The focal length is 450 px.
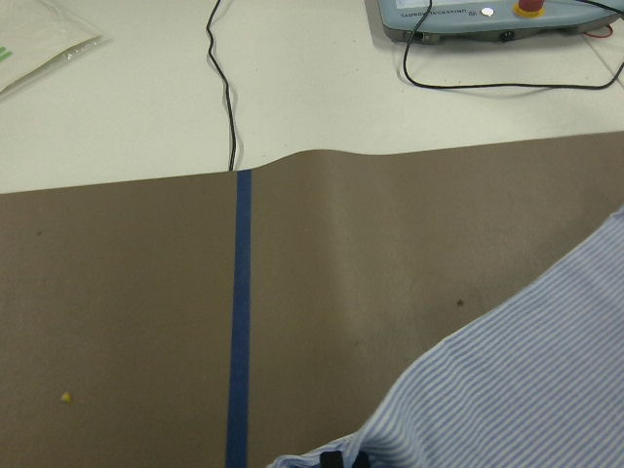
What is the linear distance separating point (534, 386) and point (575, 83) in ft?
1.448

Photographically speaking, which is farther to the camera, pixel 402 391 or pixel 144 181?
pixel 144 181

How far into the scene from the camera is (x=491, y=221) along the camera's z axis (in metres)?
0.278

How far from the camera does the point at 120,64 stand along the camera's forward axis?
585mm

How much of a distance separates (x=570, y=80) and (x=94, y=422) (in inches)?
22.51

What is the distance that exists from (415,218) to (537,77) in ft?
1.177

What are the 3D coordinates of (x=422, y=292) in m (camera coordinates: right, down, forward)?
(0.061, 0.031, 0.253)

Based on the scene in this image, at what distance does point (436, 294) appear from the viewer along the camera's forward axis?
0.824ft

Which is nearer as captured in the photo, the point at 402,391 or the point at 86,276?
the point at 402,391

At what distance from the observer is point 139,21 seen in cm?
64.6

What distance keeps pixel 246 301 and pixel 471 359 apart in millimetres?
122

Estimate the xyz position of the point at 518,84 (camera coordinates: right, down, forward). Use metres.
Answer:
(0.232, -0.172, 0.511)

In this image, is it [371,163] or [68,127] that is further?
[68,127]

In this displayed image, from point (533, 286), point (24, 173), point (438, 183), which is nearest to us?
point (533, 286)

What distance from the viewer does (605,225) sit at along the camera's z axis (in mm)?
252

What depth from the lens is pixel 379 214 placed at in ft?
0.939

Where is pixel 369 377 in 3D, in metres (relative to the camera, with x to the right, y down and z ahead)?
(0.028, 0.071, 0.227)

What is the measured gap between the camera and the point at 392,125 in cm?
49.3

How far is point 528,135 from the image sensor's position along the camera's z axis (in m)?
0.475

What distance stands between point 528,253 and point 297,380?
15.1cm

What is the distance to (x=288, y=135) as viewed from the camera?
49.2cm

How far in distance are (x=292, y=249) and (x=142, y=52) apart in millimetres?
465

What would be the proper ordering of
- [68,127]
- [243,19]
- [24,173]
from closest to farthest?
[24,173]
[68,127]
[243,19]
